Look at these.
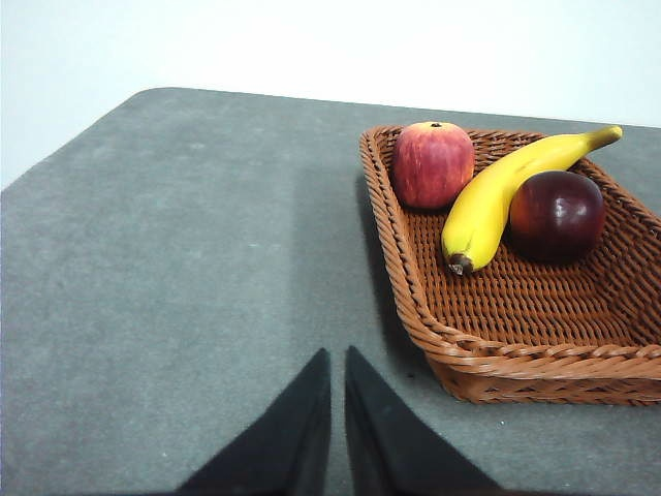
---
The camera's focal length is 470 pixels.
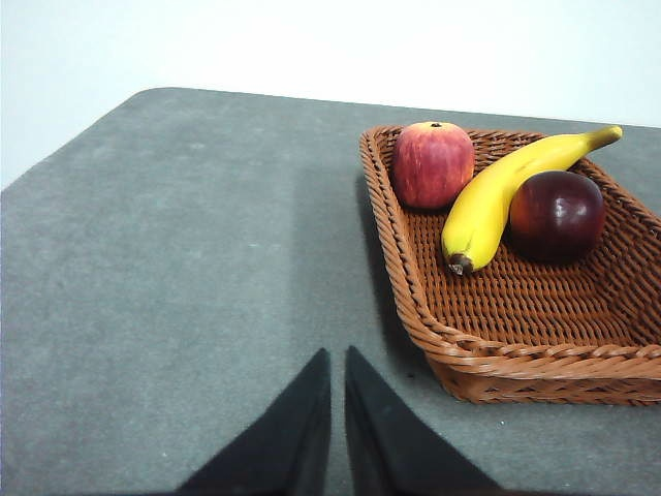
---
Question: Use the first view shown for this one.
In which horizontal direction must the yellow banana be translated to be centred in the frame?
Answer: left

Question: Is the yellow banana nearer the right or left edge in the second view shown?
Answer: right

